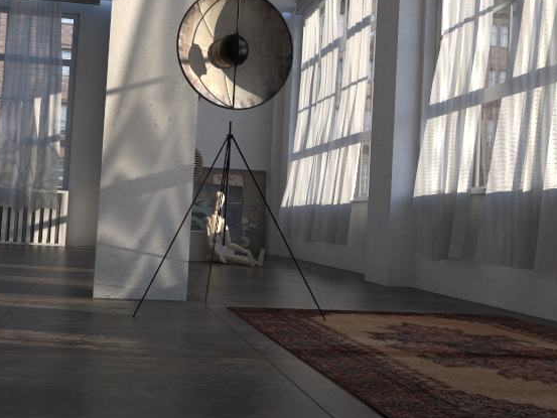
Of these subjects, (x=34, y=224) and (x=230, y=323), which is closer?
(x=230, y=323)

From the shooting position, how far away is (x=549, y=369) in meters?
3.52

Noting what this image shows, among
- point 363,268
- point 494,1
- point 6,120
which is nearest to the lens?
point 494,1

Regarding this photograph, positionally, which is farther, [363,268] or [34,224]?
[34,224]

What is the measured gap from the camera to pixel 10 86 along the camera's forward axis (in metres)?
13.9

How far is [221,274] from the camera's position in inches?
342

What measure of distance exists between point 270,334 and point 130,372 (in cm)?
124

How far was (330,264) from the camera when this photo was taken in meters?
11.6

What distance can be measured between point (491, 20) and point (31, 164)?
8660mm

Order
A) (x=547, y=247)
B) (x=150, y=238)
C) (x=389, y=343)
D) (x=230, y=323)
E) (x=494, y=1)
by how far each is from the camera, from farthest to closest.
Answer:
(x=494, y=1) > (x=150, y=238) > (x=547, y=247) > (x=230, y=323) > (x=389, y=343)

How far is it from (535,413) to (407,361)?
953 millimetres

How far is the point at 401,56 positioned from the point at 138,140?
339 cm

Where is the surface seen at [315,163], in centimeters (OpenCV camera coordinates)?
(50, -60, 1184)

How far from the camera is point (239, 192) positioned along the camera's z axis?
14.7m

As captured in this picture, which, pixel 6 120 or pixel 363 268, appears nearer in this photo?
pixel 363 268

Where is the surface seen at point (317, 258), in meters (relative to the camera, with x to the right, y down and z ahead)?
(0.54, 0.67, 12.28)

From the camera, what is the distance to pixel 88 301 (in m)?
5.36

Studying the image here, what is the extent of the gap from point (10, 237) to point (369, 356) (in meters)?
11.1

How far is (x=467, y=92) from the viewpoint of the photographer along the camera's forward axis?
7058 millimetres

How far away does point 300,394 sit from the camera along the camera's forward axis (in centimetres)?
279

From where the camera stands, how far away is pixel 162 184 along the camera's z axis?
5.72 meters

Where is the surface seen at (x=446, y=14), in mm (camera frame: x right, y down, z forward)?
(1519, -1757, 7981)

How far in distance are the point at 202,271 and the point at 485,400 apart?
640 cm
